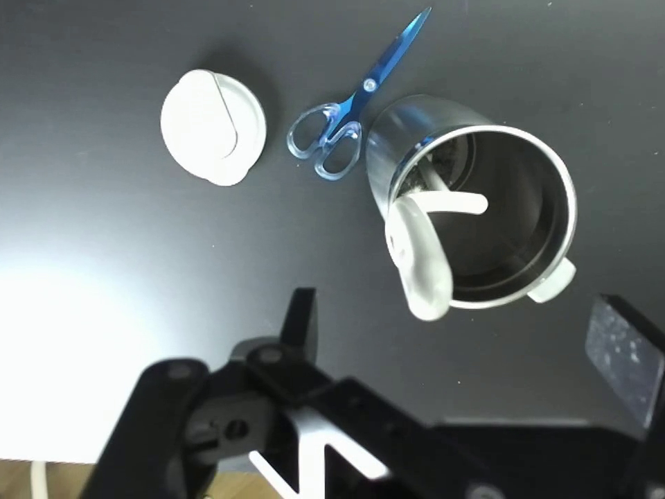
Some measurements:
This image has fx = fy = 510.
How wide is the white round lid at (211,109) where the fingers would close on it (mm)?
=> 88 mm
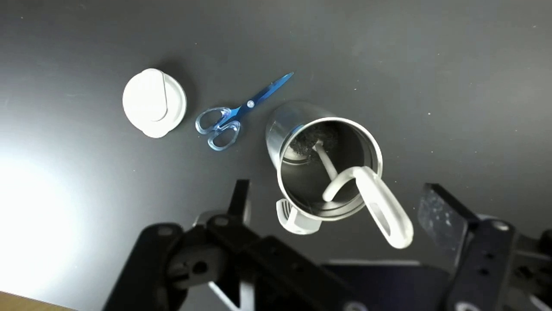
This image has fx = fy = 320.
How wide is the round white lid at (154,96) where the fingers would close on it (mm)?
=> 88 mm
